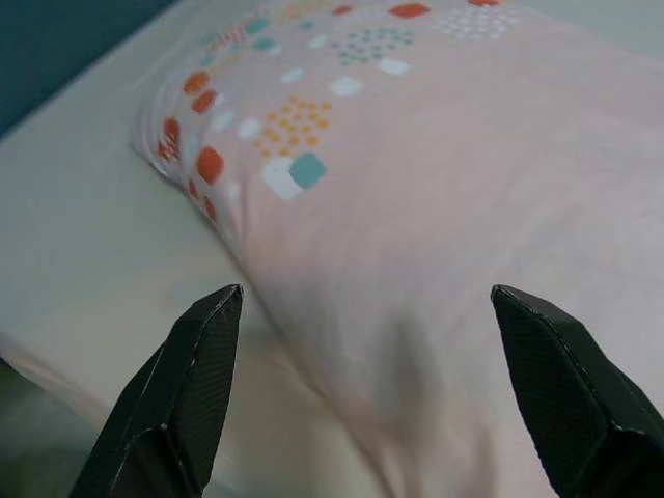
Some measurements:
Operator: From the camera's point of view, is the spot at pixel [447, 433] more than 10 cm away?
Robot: yep
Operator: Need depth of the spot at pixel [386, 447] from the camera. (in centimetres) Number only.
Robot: 19
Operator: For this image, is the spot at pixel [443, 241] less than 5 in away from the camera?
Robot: nope
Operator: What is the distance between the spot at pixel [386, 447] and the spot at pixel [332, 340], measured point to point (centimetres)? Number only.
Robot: 6
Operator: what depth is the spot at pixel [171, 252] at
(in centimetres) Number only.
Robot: 41
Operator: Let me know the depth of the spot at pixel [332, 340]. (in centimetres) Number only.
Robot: 22
